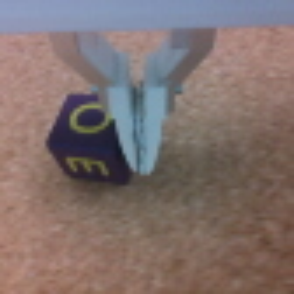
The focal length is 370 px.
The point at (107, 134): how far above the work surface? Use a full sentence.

Measured up from the work surface, the point at (107, 134) is at 1.6 in.

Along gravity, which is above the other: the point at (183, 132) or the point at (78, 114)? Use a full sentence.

Of the point at (183, 132) and the point at (78, 114), the point at (78, 114) is higher.

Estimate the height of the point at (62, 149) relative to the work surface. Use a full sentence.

The point at (62, 149) is 1.4 in above the work surface.

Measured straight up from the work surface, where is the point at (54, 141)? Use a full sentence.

Measured up from the work surface, the point at (54, 141) is at 1.5 in.

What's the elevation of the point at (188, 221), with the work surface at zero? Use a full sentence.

Relative to the work surface, the height of the point at (188, 221) is 0.0 in.

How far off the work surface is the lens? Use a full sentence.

The camera is 6.8 in above the work surface.

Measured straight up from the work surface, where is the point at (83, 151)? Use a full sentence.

Relative to the work surface, the height of the point at (83, 151) is 1.5 in.

